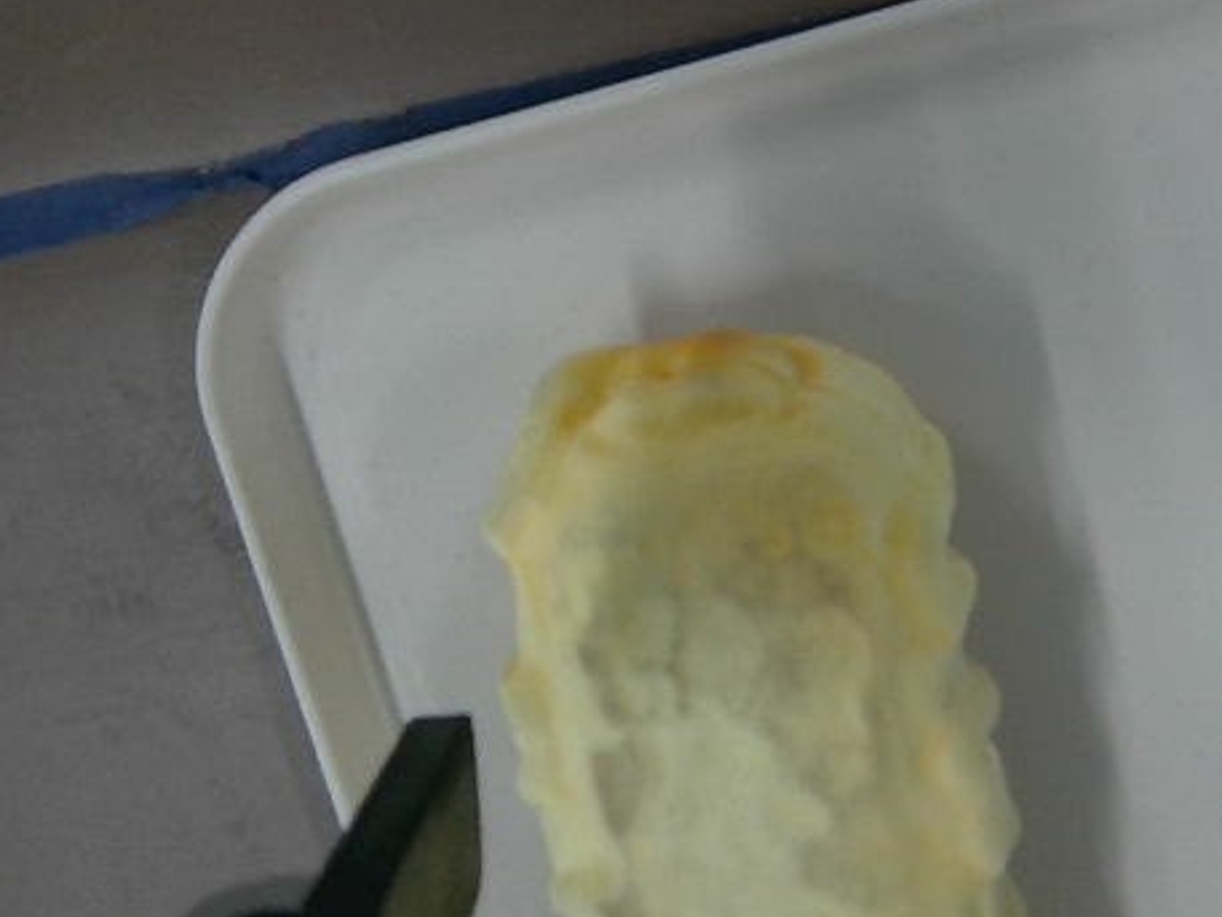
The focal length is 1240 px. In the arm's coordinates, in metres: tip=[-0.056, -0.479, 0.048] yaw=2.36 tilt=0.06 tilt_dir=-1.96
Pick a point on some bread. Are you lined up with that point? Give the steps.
Bread: pixel (752, 712)
Where the gripper would land: (844, 718)
Offset right in the picture ≈ -0.012 m
Offset up in the picture ≈ 0.001 m
Picture right, in the arm's axes = (cos(yaw), sin(yaw)) = (cos(2.36), sin(2.36)) = (-0.710, 0.704)
Picture up, in the arm's axes = (-sin(yaw), cos(yaw)) = (-0.704, -0.710)
Move = offset right × picture right + offset up × picture up = -0.012 × (-0.710, 0.704) + 0.001 × (-0.704, -0.710) = (0.008, -0.009) m
Target = tip + move = (-0.056, -0.479) + (0.008, -0.009) = (-0.048, -0.488) m
Length of the move = √(0.008² + (-0.009)²) = 0.012 m
Lined up (within 0.02 m)? 0.012 < 0.02, so yes
